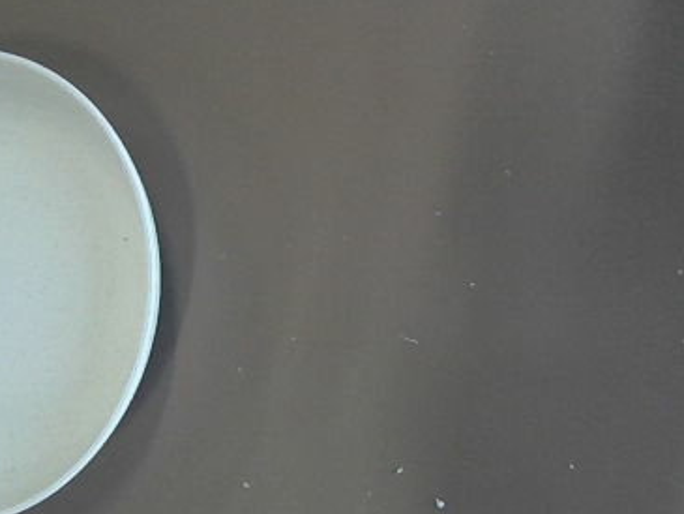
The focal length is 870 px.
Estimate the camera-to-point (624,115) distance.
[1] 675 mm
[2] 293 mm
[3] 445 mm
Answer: 2
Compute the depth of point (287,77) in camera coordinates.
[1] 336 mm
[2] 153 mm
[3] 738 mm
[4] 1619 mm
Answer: 1
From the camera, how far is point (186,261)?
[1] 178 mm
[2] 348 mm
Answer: 2
